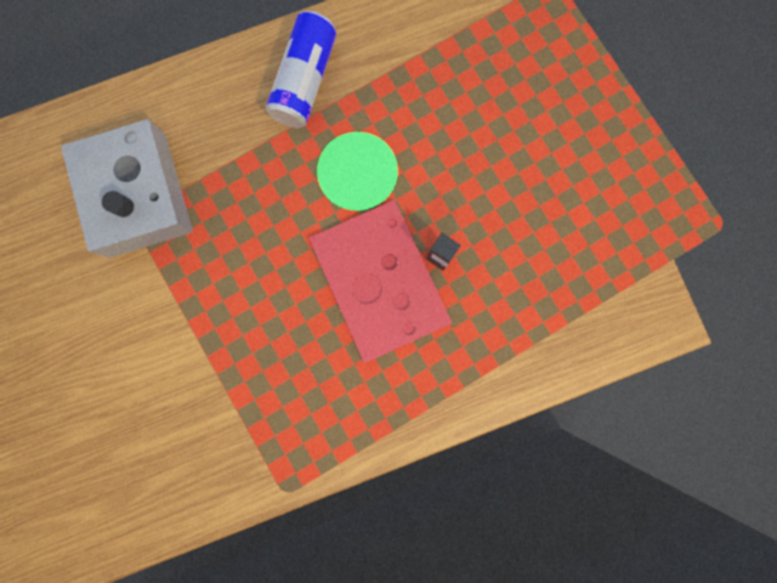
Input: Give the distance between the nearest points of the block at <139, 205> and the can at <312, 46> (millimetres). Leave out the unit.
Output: 139
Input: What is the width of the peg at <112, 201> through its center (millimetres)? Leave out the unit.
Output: 25
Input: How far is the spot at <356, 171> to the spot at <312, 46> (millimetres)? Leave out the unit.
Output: 158
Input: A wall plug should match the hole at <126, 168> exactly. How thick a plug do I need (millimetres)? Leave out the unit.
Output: 34
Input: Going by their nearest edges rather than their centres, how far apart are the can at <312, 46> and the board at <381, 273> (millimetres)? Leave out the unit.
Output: 134
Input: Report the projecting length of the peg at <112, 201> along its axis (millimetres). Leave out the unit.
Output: 24
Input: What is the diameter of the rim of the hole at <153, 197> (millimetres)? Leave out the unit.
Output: 12
